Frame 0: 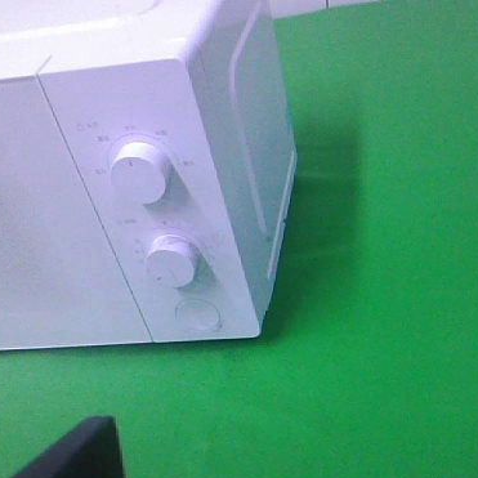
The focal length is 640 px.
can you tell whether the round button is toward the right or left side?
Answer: Left.
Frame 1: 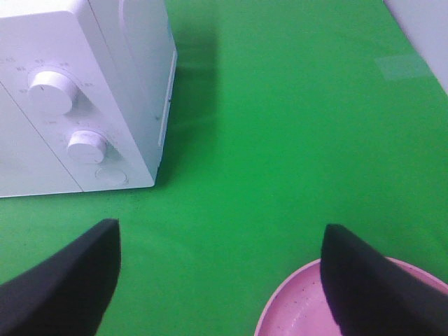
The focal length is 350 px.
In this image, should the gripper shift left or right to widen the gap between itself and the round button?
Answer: Right.
